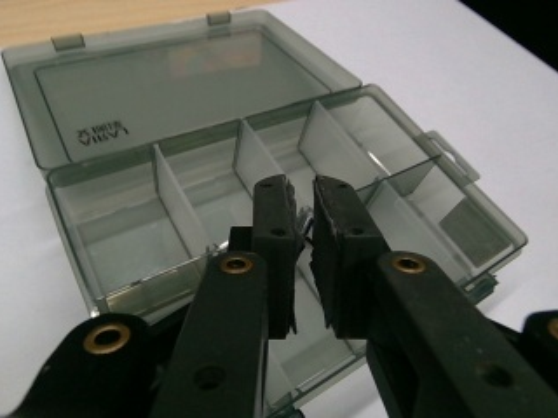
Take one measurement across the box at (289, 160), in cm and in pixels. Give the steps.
Physical span ~ 21.9 cm
Endpoints: (46, 176), (454, 150)
Span in pixels = sqrt((454 - 46)**2 + (176 - 150)**2) = 409 px
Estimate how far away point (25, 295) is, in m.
0.17
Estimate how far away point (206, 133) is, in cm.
19.7
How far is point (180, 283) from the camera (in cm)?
16.1
